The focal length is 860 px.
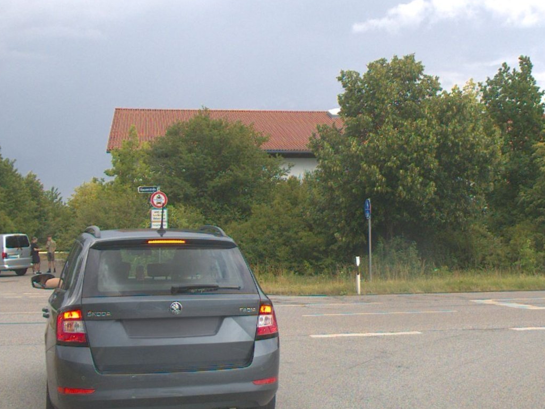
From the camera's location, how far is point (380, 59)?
33777mm

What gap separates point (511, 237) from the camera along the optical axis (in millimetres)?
36600

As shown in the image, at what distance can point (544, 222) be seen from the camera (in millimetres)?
39075

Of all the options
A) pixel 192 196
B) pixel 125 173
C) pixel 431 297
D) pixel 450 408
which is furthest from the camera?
pixel 125 173

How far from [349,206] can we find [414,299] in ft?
38.3

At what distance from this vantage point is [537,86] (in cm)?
4220

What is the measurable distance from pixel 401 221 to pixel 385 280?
7.81 metres

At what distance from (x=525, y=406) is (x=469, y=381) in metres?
1.17

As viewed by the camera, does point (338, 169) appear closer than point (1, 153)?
Yes

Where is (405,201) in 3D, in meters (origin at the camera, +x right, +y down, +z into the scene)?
(4.96, -0.12, 31.84)

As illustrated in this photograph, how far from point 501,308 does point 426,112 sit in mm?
16086

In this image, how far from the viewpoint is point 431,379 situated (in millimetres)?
8423

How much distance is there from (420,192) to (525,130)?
43.2ft

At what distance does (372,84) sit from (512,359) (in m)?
23.9

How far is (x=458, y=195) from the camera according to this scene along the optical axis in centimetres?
3276

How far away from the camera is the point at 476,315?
14.9 meters

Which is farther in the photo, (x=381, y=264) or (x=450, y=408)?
(x=381, y=264)

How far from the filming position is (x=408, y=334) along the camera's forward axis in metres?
12.0

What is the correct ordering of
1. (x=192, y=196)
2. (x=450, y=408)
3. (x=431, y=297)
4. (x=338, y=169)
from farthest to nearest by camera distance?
(x=192, y=196), (x=338, y=169), (x=431, y=297), (x=450, y=408)

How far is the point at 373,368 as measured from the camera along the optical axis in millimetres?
9157

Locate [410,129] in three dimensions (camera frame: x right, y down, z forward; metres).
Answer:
(5.06, -2.62, 31.25)

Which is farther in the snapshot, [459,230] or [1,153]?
[1,153]

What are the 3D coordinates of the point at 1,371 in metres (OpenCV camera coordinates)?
(-2.95, 1.72, 9.41)
